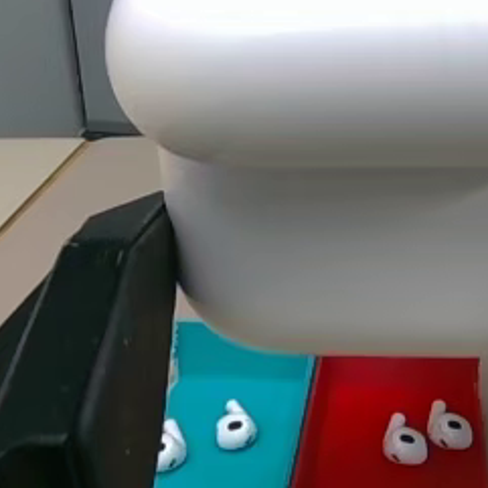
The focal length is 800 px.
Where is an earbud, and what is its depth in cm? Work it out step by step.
Pixel: (450, 430)
Edge pixels: (430, 416), (469, 445)
Size in pixels = √((469 − 430)² + (445 − 416)²) = 49 px
Real size ≈ 2.0 cm
Distance from the camera = focal length × real size / size in pixels = 800 × 2.0 / 49 = 32.7 cm
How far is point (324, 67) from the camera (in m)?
0.073
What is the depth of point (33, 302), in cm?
7.4
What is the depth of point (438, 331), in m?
0.093
